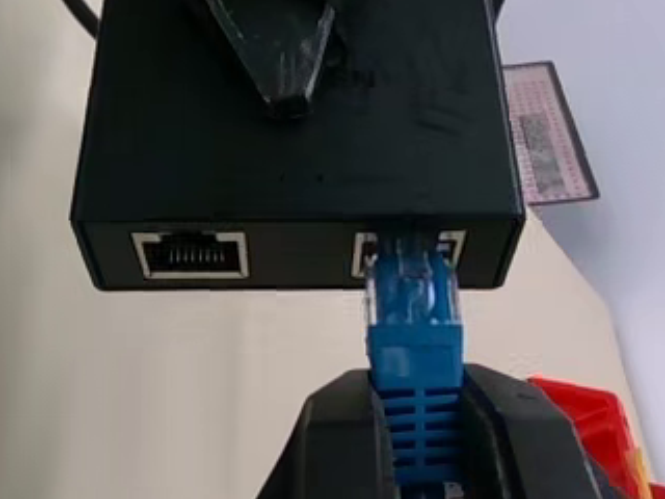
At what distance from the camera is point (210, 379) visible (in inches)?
11.08

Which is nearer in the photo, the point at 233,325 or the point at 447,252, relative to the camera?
the point at 447,252

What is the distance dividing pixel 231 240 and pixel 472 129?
0.04 m

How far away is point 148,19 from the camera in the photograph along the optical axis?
0.394ft

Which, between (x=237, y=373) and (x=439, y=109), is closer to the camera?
(x=439, y=109)

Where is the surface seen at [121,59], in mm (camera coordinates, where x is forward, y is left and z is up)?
(118, 30, 27)

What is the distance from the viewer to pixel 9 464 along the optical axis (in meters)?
0.20

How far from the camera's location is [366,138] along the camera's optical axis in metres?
0.11

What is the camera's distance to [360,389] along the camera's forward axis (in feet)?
0.29

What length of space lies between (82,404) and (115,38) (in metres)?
0.14

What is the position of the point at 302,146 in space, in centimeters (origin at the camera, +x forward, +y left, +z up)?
(11.3, 0.4, 1.4)

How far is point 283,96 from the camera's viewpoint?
113 mm

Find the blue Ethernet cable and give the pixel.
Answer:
(414, 366)

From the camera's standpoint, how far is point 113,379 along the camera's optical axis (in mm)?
242

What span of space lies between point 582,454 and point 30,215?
0.678 feet

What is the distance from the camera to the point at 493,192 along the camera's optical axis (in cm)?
11.1

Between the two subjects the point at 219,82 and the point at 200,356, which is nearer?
the point at 219,82
